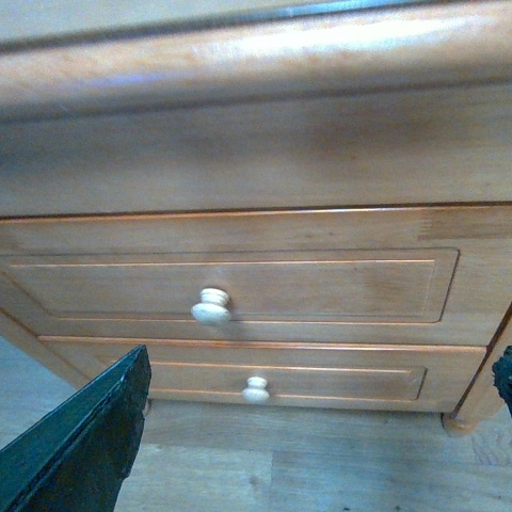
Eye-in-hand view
How far sideways must you move the gripper to be aligned with the drawer at x=228, y=280?
(A) right by 0.041 metres
(B) left by 0.041 metres
B
Along the approach axis only, how far from the fingertips to the drawer at x=228, y=280?
(A) 0.067 metres
(B) 0.143 metres
B
